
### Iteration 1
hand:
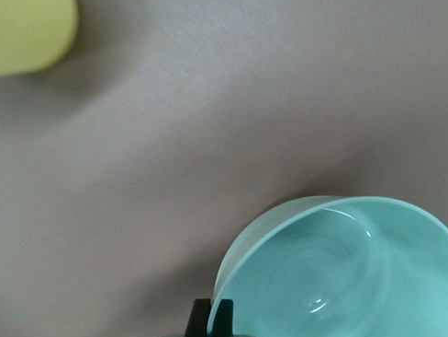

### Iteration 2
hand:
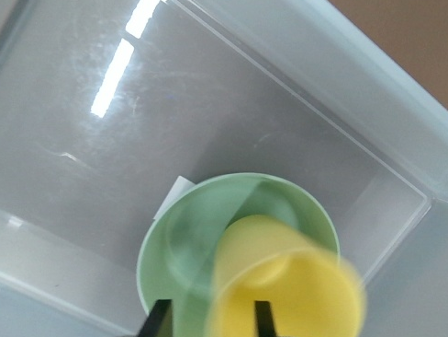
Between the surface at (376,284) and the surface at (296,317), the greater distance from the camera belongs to the surface at (376,284).
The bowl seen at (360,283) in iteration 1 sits 20.1 centimetres from the camera.
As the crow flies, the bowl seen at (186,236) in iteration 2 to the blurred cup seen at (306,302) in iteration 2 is 9.0 centimetres.
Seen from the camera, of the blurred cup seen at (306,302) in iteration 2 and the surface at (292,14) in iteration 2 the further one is the blurred cup seen at (306,302) in iteration 2.
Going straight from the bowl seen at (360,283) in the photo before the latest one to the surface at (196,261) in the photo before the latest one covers 9.6 centimetres.
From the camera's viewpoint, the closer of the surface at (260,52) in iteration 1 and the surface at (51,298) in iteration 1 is the surface at (260,52) in iteration 1.
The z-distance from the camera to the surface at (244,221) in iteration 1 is 19.4 centimetres.
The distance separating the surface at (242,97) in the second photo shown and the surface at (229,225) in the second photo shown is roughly 8.6 centimetres.
